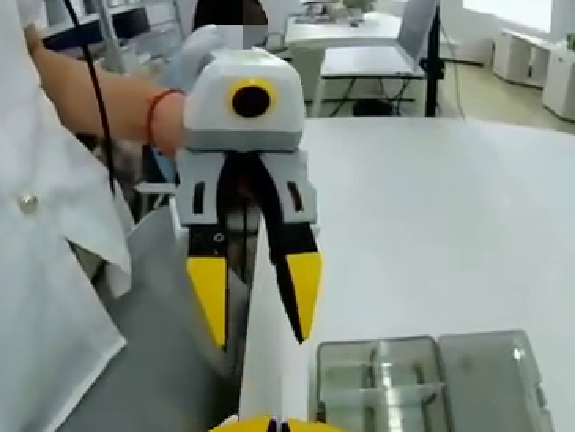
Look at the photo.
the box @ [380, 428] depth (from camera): 26.1 cm.
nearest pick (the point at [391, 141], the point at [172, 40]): The point at [391, 141].
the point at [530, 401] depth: 22.9 cm.
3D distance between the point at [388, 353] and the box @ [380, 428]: 7.6 cm.
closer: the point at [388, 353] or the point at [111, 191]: The point at [111, 191].
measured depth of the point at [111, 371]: 22.4 cm.
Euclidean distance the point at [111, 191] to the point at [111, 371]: 15.2 cm.
